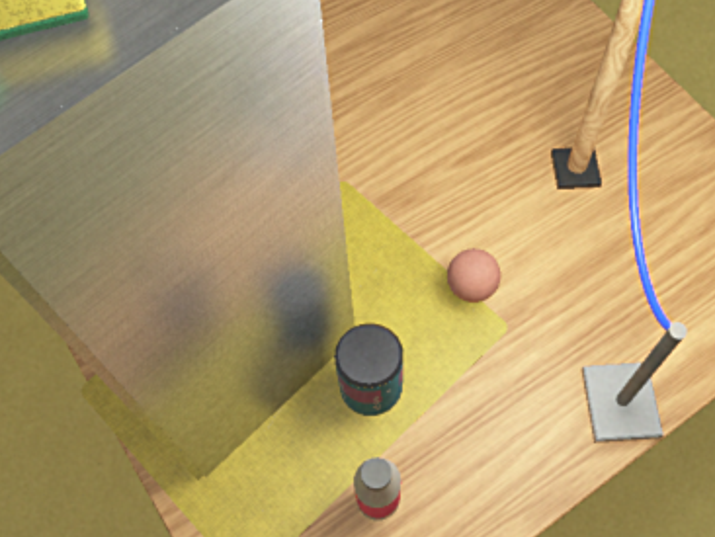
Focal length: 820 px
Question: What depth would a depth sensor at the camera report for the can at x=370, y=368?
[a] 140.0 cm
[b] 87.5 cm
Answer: [b]

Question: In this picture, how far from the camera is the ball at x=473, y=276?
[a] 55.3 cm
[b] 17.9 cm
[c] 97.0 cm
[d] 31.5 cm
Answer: [c]

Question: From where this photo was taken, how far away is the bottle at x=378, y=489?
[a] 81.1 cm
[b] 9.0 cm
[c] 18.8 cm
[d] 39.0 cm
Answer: [a]

